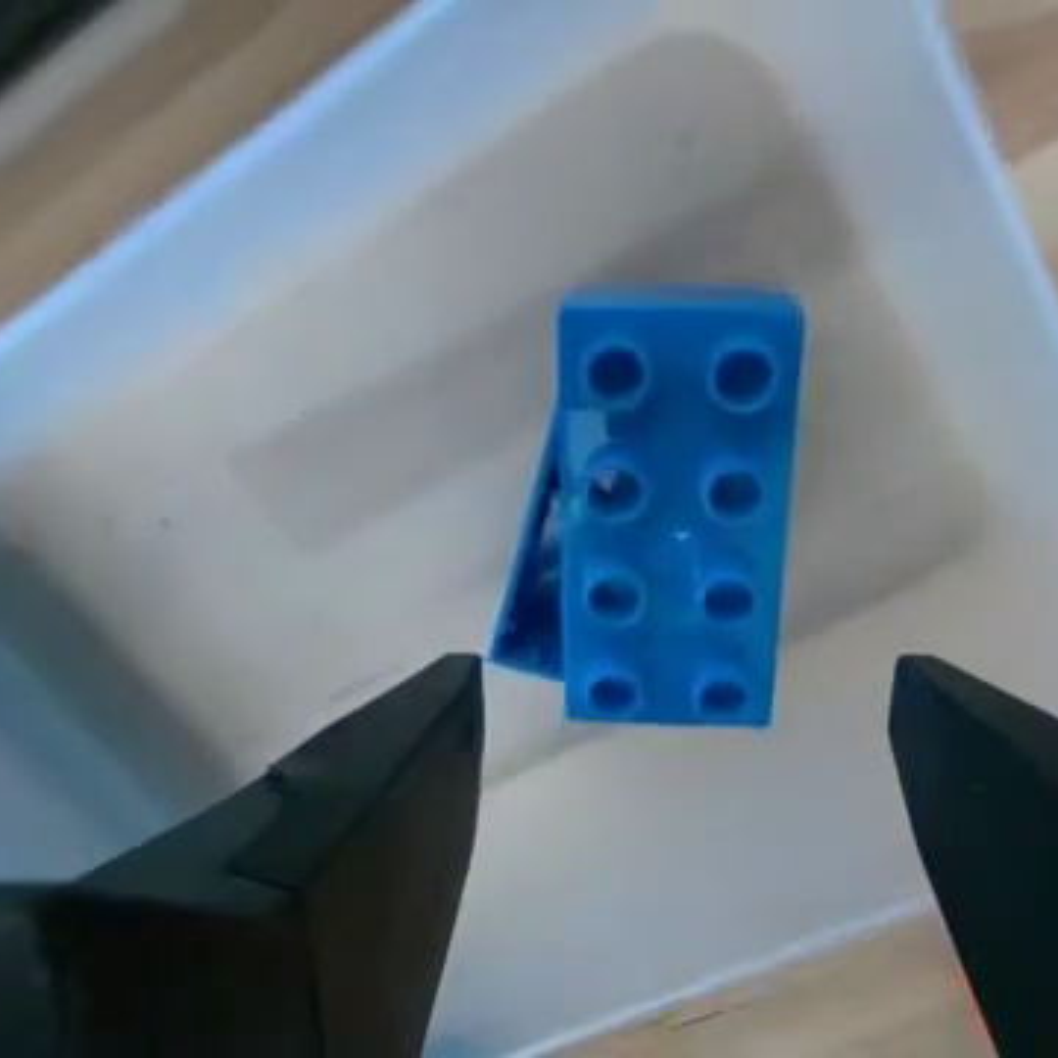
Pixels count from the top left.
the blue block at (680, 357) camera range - 12.1 centimetres
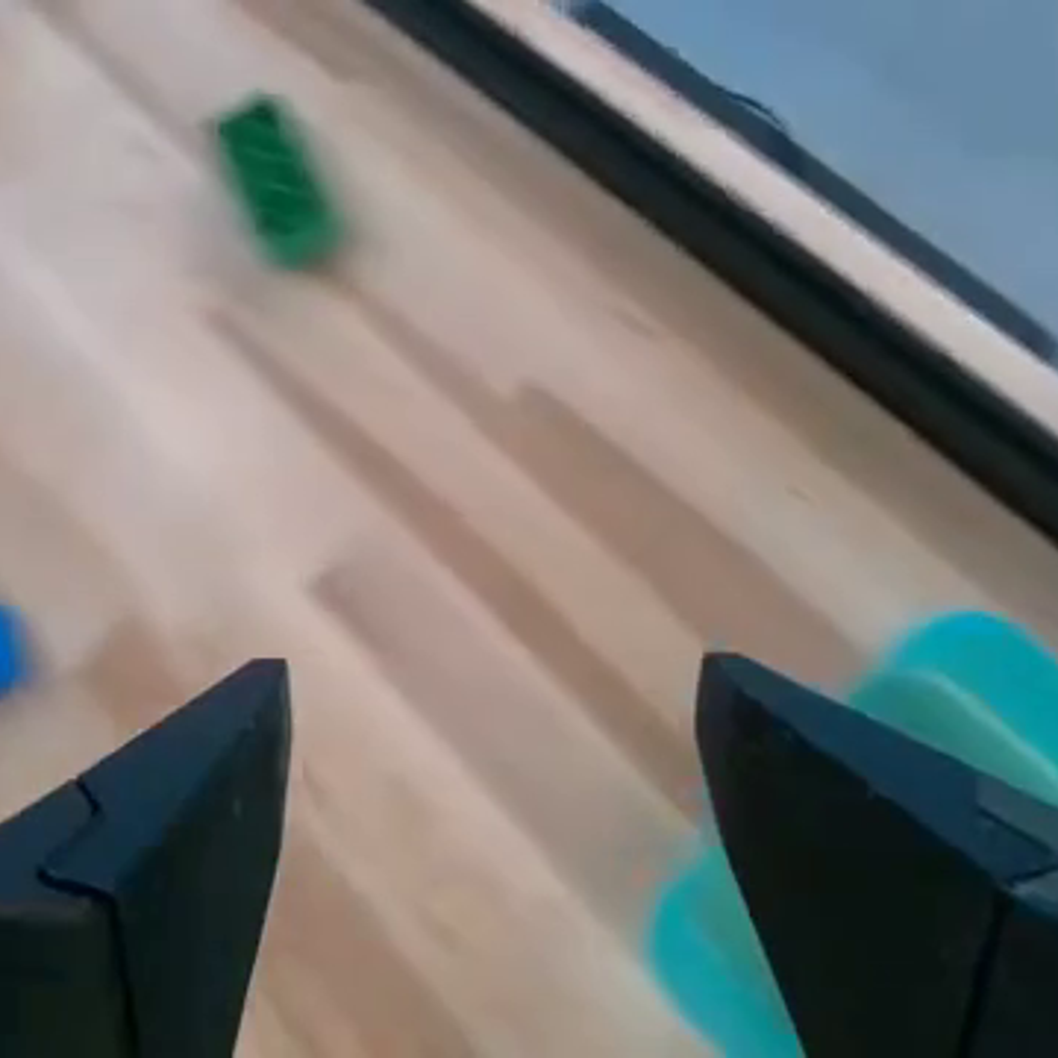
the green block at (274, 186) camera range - 36.9 centimetres
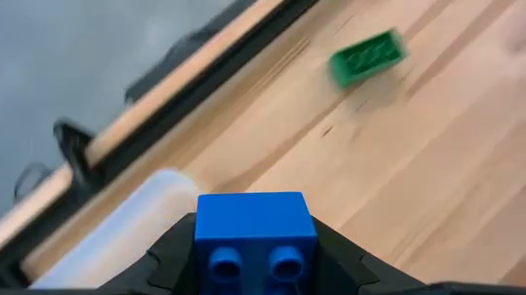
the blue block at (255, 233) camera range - 8.3 centimetres
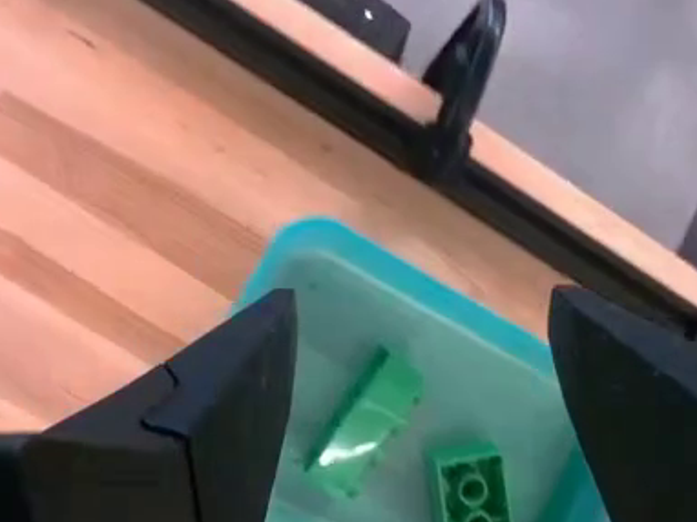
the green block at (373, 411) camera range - 28.0 centimetres
